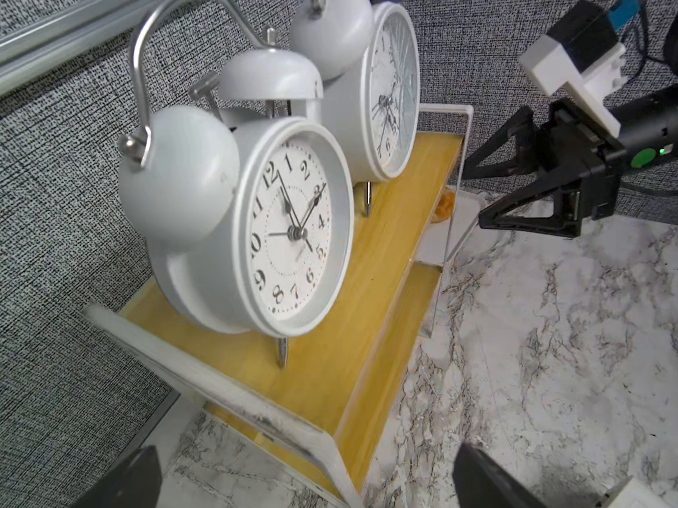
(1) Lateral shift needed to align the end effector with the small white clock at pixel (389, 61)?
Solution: right: 2.4 inches
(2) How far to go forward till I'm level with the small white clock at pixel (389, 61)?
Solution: 7.9 inches
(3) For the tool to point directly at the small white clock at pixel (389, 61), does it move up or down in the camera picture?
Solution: up
